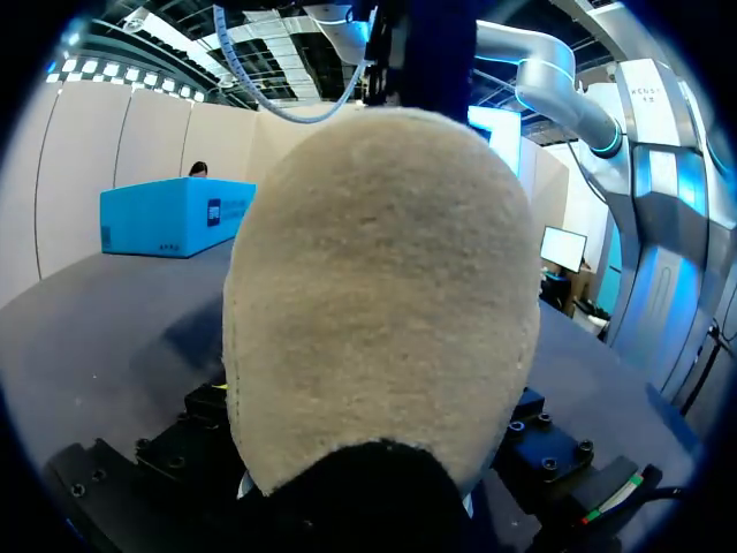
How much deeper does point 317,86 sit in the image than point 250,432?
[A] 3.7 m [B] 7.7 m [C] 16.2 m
[A]
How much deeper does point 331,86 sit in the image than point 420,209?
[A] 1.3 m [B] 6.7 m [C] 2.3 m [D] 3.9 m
[D]
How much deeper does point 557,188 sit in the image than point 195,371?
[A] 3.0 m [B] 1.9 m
[B]
